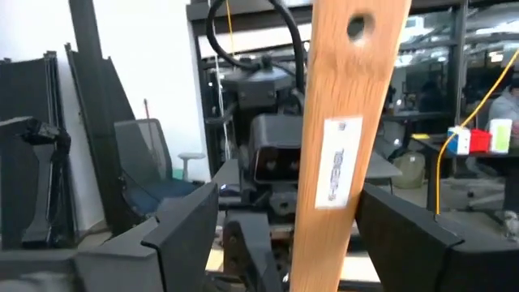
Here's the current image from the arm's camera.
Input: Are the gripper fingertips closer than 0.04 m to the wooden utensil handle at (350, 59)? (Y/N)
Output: N
